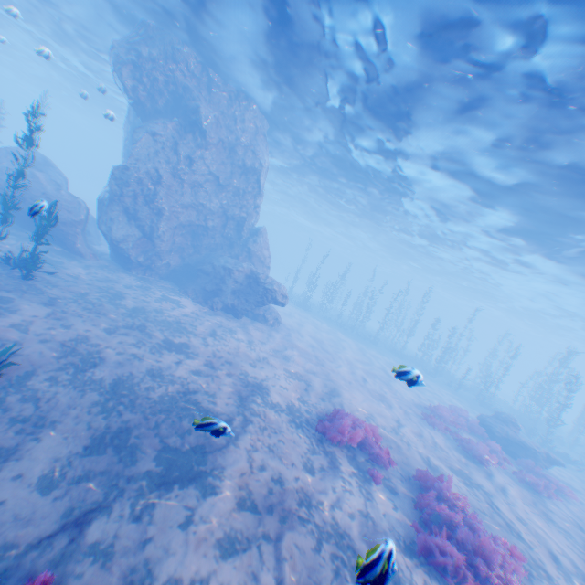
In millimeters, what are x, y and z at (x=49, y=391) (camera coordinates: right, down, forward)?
(-5477, 2238, 6602)

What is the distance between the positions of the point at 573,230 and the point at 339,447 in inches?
700

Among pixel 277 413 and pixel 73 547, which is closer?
pixel 73 547

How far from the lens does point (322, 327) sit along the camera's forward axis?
28.3 meters

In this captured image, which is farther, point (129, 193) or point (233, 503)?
point (129, 193)

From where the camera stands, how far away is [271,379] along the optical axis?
1152 cm

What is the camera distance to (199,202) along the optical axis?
18109 mm

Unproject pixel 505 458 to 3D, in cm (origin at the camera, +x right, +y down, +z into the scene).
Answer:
(1072, 833, 1470)

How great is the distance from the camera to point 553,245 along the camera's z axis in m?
19.0

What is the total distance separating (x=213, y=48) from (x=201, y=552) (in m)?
20.0

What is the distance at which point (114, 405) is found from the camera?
695cm

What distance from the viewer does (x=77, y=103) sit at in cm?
4856

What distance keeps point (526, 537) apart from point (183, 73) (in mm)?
25129

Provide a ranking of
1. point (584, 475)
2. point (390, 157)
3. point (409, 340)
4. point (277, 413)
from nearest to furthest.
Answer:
point (277, 413)
point (390, 157)
point (584, 475)
point (409, 340)

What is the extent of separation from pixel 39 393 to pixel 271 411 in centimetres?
585

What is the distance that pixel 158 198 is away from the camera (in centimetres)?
1609

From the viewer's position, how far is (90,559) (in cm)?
420

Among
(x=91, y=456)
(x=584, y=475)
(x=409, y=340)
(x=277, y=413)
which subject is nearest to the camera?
(x=91, y=456)

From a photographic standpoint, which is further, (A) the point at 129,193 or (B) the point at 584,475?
(B) the point at 584,475

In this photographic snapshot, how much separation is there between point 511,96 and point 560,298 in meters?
28.5

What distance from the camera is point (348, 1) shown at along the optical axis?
927cm

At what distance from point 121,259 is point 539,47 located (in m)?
19.4

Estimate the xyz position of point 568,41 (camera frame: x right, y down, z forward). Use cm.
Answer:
(713, -649, 757)
